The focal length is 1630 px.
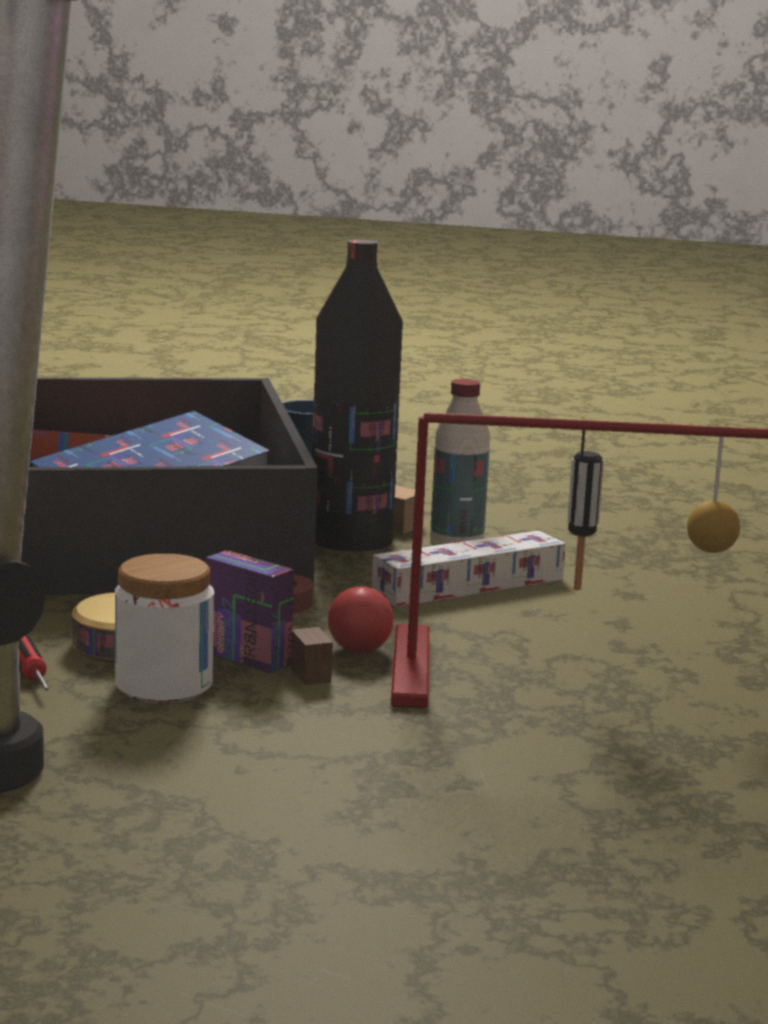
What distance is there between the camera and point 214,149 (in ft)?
15.091

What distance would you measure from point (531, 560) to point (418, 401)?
0.809 meters

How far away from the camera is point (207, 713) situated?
1.270m

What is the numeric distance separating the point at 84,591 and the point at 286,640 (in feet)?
0.836

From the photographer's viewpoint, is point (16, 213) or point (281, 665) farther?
point (281, 665)

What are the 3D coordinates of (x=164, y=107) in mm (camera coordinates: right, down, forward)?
(-617, -1138, 4595)

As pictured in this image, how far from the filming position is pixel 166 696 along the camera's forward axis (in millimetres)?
1276

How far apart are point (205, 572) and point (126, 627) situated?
0.074 m

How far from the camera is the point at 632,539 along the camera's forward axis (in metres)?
1.758

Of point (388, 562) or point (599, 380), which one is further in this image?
point (599, 380)

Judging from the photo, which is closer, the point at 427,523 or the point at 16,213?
the point at 16,213

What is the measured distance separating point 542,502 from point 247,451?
15.64 inches

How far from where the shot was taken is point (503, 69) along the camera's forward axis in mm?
4389

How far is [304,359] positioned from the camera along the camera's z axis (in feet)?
8.614

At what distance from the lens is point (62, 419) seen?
1861 mm

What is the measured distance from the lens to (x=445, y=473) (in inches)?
65.95

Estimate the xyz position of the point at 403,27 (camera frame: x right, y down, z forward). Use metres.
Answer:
(0.053, -1.308, 4.409)
